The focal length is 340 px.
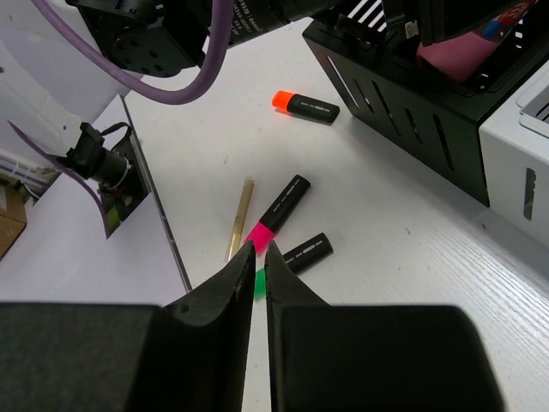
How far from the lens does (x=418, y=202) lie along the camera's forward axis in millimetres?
322

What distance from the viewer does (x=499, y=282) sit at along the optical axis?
26.2 centimetres

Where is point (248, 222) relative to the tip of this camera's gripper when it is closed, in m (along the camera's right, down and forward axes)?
(-0.028, -0.002, 0.284)

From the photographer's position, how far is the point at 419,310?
1.35 inches

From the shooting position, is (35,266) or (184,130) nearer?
(184,130)

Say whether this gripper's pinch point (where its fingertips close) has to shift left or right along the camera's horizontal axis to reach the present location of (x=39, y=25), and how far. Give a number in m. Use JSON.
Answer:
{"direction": "left", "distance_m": 0.171}

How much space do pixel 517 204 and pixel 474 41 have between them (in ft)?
0.371

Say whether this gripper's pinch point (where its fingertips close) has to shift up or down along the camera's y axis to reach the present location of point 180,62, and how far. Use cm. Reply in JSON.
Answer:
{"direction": "up", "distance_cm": 11.9}

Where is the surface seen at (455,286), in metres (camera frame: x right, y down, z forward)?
(0.150, 0.063, 0.278)

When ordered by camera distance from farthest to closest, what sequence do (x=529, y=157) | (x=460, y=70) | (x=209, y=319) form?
1. (x=460, y=70)
2. (x=529, y=157)
3. (x=209, y=319)

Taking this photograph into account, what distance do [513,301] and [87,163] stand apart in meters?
0.591

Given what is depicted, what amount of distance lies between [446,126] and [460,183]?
90 millimetres

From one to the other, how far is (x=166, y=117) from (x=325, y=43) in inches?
17.81

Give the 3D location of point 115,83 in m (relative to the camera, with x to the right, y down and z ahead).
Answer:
(-0.392, -0.313, 0.818)

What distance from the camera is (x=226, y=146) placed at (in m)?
0.518

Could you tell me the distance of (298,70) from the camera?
493 mm

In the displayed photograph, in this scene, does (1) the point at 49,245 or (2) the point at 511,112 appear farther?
(1) the point at 49,245

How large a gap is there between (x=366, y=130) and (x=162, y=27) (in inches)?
9.98

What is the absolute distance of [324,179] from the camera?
0.393 m

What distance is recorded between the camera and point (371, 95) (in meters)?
0.293

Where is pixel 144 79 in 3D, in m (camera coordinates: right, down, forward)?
(-0.309, -0.312, 0.790)

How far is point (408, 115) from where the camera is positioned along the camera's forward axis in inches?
10.35

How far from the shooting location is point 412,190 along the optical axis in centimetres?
33.0

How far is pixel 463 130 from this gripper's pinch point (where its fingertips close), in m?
0.152

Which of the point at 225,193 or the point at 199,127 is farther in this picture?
the point at 199,127

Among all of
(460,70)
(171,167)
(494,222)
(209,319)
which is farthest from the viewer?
(171,167)

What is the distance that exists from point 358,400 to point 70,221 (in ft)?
2.692
